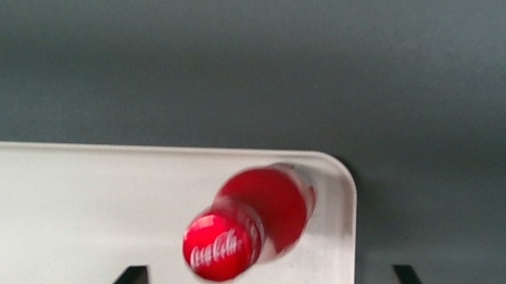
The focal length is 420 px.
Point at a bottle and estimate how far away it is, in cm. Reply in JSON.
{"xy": [258, 213], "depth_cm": 21.6}
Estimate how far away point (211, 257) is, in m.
0.183
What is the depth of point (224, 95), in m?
0.350
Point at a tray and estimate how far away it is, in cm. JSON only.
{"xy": [43, 222], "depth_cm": 35.5}
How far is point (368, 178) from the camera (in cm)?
33.9
